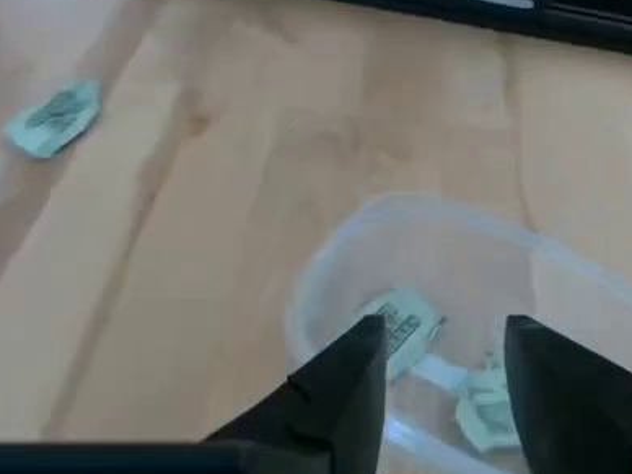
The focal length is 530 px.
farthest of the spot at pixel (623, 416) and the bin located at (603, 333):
bin located at (603, 333)
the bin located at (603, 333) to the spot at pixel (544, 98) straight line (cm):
17.9
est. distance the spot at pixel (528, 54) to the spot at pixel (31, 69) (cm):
32.3
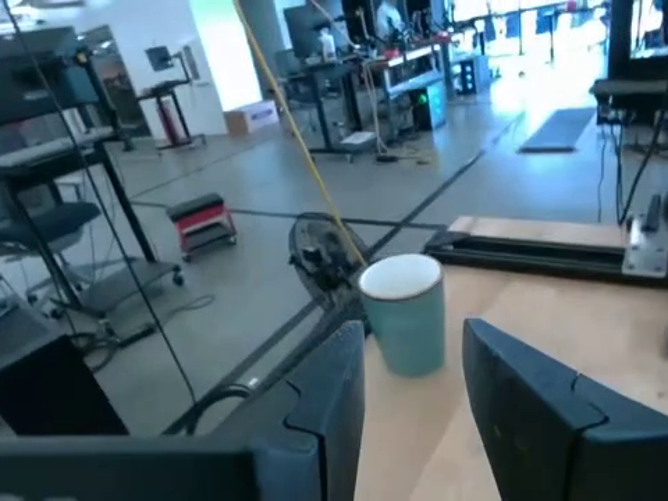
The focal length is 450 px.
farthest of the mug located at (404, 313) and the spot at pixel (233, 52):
spot at pixel (233, 52)
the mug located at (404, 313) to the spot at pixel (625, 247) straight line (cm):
39.8
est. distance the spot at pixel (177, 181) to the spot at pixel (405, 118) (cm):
266.8
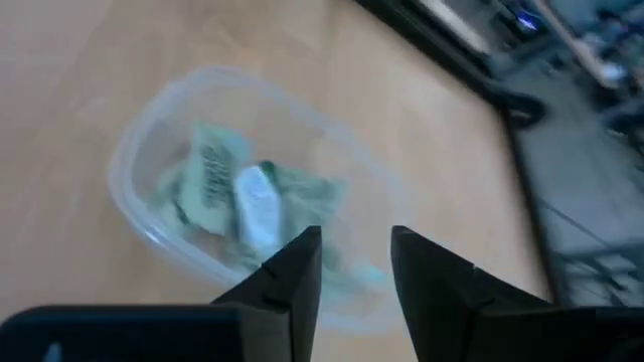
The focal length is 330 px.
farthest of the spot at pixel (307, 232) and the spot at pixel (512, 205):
spot at pixel (512, 205)
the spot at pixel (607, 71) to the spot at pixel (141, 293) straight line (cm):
303.3
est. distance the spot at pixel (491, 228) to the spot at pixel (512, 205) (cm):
7.4
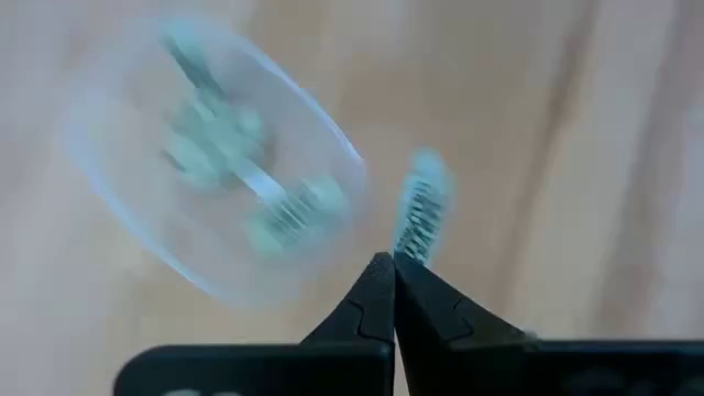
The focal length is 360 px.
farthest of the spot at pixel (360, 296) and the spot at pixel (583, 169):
spot at pixel (583, 169)
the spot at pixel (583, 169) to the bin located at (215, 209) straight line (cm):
19.6
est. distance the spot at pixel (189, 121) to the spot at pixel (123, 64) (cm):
6.0
